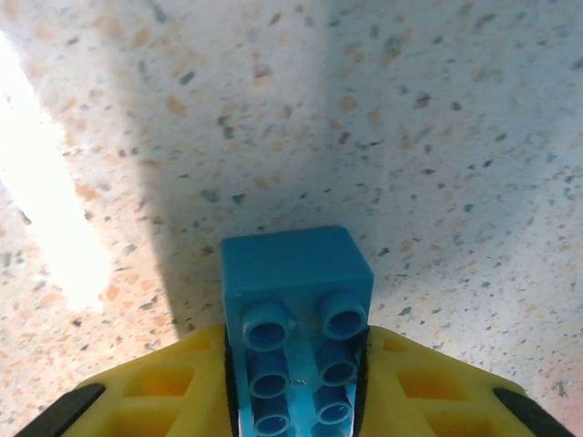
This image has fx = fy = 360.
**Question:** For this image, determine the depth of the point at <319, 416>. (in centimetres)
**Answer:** Approx. 8.9 cm

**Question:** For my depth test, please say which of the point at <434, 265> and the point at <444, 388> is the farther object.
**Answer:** The point at <434, 265>

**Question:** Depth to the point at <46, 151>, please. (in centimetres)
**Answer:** Approx. 6.6 cm

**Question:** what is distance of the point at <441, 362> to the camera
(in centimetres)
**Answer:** Approx. 6.9 cm

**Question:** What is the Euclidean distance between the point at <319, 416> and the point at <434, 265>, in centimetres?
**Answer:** Approx. 5.4 cm

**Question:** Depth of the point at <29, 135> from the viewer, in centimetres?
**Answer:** Approx. 6.4 cm

